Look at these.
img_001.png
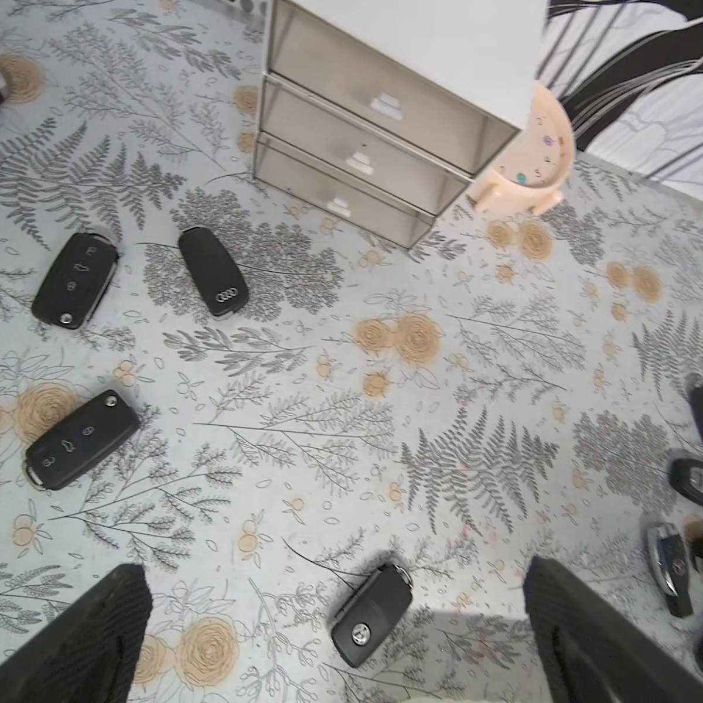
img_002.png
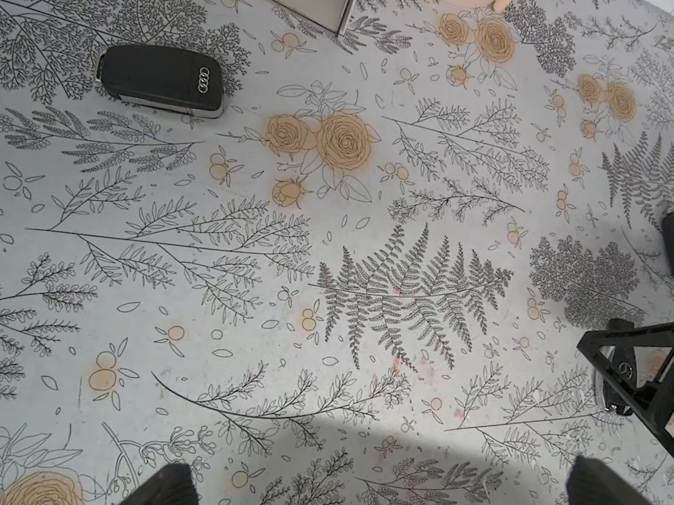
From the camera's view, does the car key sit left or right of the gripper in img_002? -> Left
